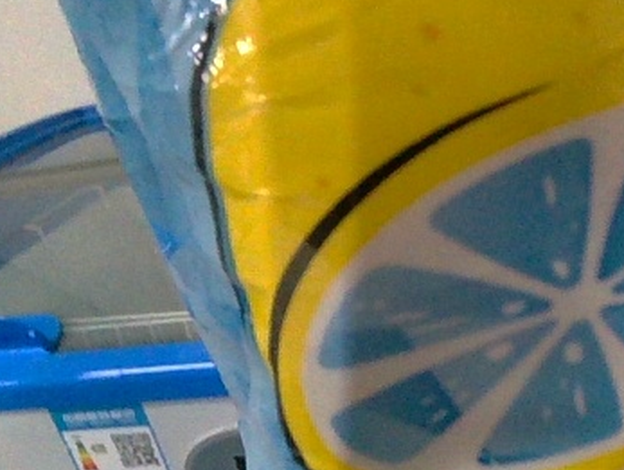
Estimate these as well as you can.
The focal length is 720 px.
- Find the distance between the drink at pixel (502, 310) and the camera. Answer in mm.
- 58 mm
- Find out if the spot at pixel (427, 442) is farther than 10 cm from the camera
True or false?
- False
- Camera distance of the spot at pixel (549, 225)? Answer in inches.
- 2.2 in
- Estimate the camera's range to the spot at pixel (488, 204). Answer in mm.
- 57 mm
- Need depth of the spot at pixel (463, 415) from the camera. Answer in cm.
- 5.9 cm
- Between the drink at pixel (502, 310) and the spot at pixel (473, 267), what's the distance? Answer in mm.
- 4 mm
